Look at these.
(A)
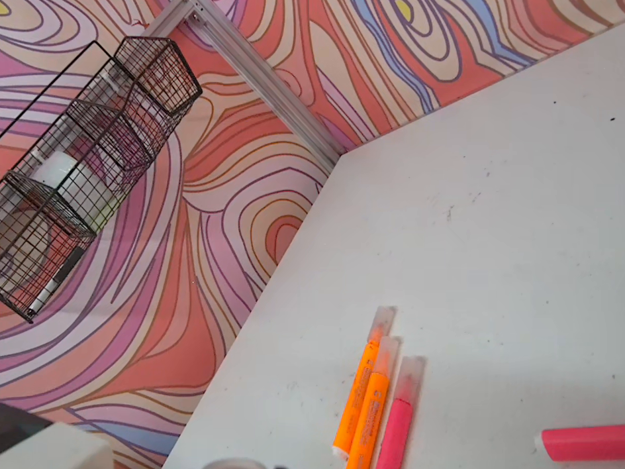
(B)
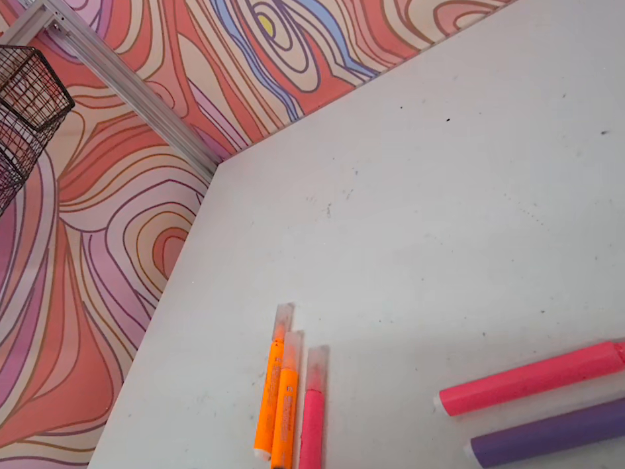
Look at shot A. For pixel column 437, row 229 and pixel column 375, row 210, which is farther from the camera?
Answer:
pixel column 375, row 210
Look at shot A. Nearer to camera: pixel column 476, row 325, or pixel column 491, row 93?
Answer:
pixel column 476, row 325
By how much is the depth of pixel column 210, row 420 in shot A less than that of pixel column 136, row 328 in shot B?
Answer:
0.124 meters
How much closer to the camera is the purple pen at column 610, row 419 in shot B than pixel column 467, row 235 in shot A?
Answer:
0.205 meters
